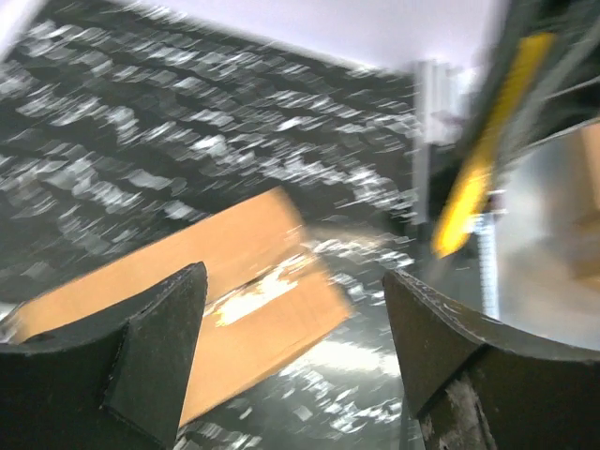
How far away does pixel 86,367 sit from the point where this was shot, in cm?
6.8 centimetres.
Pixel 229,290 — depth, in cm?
32.7 centimetres.
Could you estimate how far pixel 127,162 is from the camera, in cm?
55.0 centimetres.
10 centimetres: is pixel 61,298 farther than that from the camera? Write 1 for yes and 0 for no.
1
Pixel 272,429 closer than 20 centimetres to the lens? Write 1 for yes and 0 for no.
0
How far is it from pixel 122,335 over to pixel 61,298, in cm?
27.0 centimetres.
